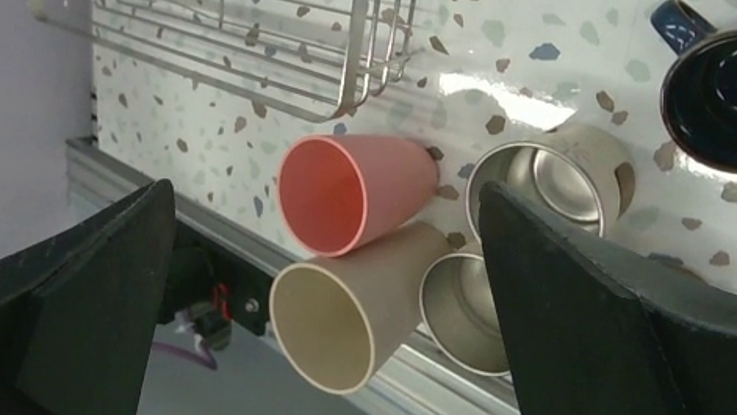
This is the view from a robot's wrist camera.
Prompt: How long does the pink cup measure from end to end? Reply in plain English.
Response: 0.113 m, roughly.

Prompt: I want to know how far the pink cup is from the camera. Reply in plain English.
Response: Its depth is about 0.448 m.

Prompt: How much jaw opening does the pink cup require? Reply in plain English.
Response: Somewhere near 0.071 m.

